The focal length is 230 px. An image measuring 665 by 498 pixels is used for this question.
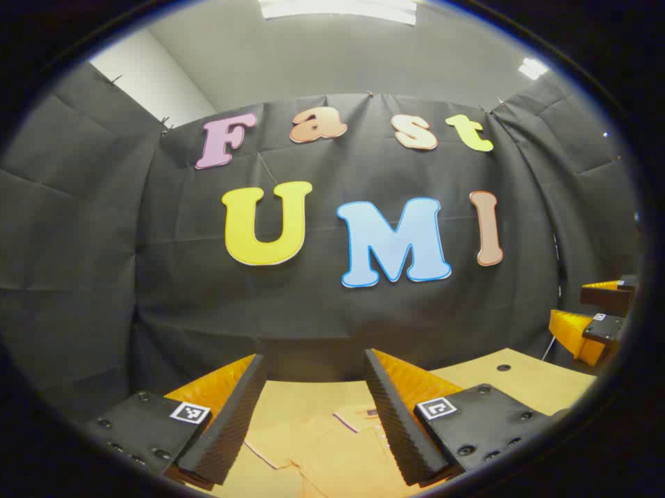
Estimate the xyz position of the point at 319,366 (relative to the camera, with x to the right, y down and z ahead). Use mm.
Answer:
(-35, 450, 652)

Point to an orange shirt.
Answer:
(326, 449)

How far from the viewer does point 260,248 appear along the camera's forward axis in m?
0.725

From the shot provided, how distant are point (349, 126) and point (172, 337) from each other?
4.105 ft

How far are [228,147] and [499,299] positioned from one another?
136.0 cm

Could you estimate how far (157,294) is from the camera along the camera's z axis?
687mm

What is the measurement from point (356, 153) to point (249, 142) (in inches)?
18.24

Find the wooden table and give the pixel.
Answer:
(520, 380)

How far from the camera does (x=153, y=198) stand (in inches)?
30.18

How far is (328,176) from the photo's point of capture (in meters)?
0.763

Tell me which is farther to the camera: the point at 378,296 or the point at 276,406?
the point at 378,296

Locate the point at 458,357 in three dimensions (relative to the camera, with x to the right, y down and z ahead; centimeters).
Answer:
(49.7, 46.0, 65.5)

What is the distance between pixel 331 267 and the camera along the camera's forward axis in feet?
2.317

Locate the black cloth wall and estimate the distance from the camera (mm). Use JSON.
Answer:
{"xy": [312, 305], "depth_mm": 685}

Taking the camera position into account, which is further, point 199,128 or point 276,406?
point 199,128

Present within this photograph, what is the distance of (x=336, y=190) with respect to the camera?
74.7 centimetres

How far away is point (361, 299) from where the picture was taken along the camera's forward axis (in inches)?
26.80

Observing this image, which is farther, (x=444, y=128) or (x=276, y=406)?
(x=444, y=128)

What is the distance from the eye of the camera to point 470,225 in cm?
71.7

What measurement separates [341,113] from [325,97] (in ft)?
0.595
